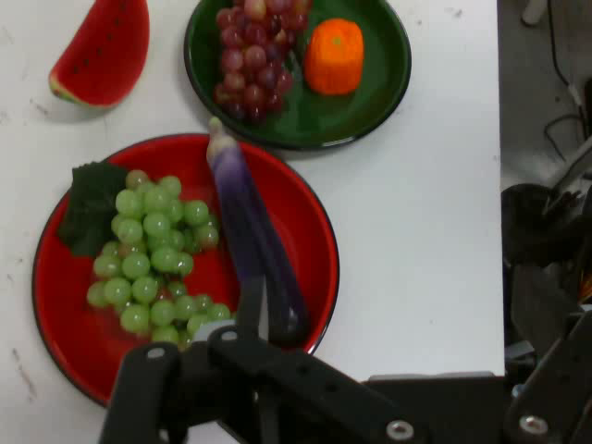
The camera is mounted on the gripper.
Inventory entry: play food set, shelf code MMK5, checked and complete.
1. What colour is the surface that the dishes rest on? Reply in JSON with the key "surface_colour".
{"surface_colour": "white"}
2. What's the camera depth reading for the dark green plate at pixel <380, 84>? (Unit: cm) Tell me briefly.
That's 56.6 centimeters.
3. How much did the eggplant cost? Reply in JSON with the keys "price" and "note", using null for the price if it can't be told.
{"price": null, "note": "The photo doesn't show what it cost."}
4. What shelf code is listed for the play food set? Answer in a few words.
MMK5
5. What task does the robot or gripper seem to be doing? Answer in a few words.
Sorting or moving toy produce
